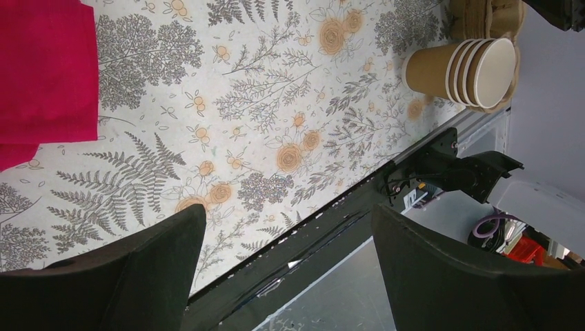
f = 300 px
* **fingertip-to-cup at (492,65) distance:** 377 mm
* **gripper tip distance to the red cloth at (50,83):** 251 mm
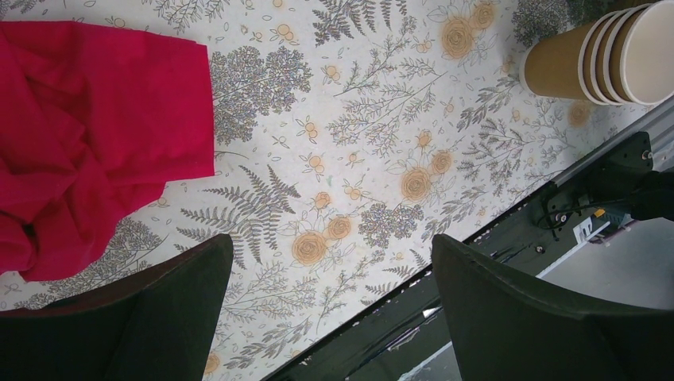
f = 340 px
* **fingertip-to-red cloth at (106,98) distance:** 251 mm
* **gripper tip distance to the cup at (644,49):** 344 mm
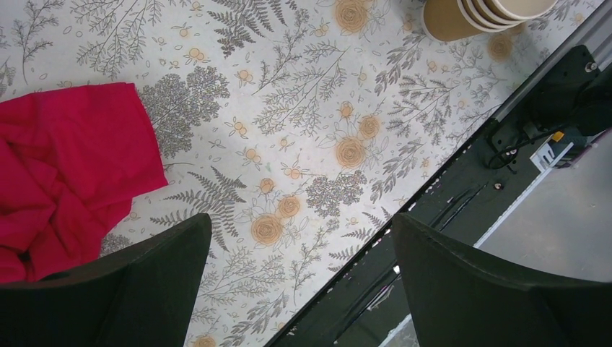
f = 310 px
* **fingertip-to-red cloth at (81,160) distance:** 307 mm
